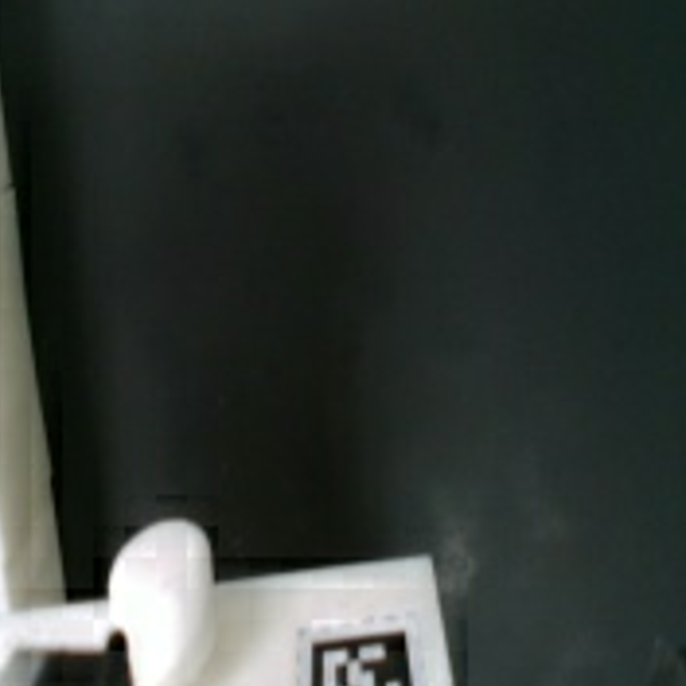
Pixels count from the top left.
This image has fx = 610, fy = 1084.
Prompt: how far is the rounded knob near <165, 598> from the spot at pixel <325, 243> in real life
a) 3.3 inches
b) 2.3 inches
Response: a

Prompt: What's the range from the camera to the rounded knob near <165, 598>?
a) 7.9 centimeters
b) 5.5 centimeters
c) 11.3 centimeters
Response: c

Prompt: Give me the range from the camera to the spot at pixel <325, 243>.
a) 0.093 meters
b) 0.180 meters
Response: b

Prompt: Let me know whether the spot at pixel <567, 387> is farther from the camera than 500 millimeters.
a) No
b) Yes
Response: a

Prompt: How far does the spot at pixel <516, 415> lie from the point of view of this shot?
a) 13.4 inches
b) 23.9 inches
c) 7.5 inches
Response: c

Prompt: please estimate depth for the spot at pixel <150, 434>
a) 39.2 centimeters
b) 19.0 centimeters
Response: b

